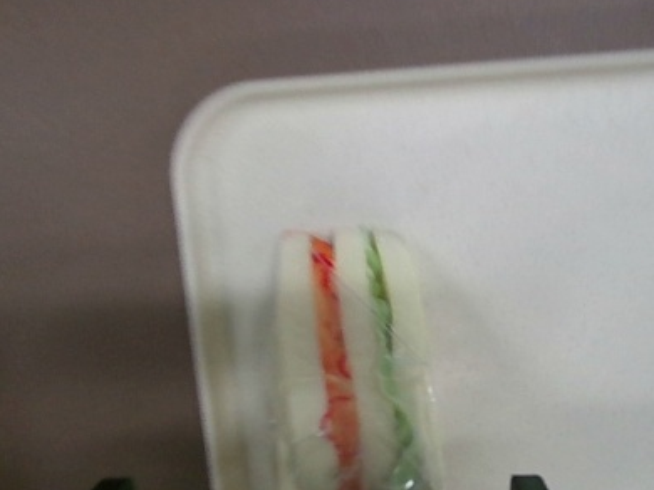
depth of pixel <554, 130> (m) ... 0.239
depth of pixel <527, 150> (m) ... 0.241
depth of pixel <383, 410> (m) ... 0.204
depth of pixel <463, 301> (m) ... 0.249
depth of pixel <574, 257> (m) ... 0.242
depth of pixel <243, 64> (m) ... 0.252
